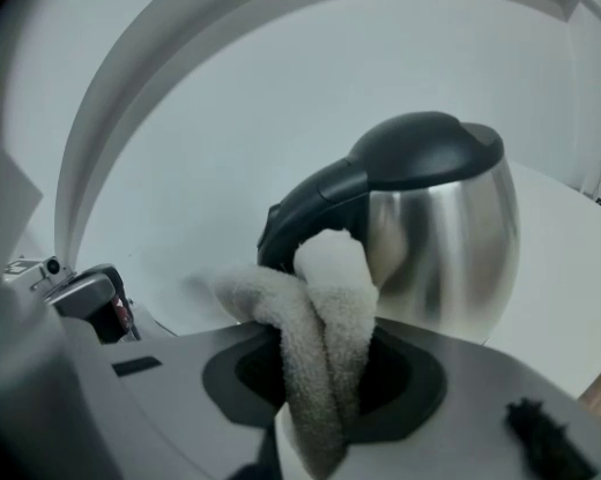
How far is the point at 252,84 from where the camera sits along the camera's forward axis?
336mm

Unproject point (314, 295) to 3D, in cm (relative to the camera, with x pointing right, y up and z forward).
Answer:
(0.6, -2.4, 7.4)

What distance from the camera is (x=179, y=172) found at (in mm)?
497

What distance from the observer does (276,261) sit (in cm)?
10.0

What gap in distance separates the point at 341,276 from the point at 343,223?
28 millimetres

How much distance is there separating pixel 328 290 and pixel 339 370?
0.037 meters

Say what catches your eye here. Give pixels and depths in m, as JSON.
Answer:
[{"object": "cloth", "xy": [325, 306], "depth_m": 0.071}]

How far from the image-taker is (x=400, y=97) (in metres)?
0.315

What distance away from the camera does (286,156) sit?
0.448 m

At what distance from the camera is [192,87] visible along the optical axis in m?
0.338

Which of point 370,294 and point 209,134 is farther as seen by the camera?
point 209,134

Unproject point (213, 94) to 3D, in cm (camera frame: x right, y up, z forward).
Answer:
(-24.4, 37.0, 35.1)

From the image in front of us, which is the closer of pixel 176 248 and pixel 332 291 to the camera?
pixel 332 291

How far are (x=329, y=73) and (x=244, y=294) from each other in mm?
483

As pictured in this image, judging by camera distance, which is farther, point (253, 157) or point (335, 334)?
point (253, 157)

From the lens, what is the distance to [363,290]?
70mm

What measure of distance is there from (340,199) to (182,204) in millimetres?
670

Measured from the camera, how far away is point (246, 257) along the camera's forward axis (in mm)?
704
